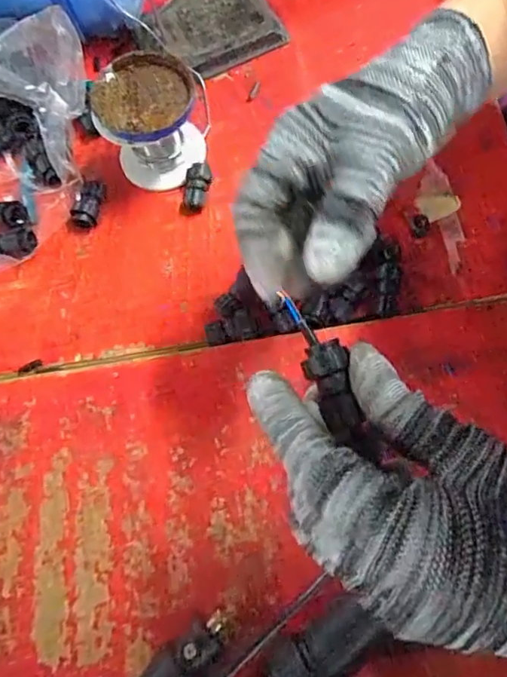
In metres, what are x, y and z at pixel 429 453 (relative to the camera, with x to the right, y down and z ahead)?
(0.061, 0.038, 0.194)

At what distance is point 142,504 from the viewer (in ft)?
1.113

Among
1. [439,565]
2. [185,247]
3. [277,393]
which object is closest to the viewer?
[439,565]

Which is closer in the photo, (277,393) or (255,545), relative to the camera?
(277,393)

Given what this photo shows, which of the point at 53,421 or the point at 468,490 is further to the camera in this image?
the point at 53,421

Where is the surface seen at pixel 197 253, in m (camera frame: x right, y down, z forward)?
(-0.039, -0.063, 0.384)

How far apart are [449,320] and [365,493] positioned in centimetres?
20.8

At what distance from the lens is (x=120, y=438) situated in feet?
1.144

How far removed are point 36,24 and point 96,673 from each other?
39.7 centimetres

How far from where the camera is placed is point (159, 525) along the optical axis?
0.335 meters

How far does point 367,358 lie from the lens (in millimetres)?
206

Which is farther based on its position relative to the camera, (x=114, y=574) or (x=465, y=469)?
(x=114, y=574)

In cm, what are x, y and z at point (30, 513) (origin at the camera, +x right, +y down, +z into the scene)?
(-12.7, 9.6, 34.4)

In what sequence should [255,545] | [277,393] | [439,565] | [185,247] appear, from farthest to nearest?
[185,247]
[255,545]
[277,393]
[439,565]

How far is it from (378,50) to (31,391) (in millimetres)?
366

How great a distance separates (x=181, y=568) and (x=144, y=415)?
0.085 m

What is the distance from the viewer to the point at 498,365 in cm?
33.9

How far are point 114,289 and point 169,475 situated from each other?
131 mm

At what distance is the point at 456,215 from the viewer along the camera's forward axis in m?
0.368

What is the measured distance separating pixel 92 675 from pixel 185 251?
244mm

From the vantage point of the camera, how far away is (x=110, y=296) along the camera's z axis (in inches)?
15.07

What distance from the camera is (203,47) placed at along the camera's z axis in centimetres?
40.7

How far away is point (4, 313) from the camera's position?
15.26 inches
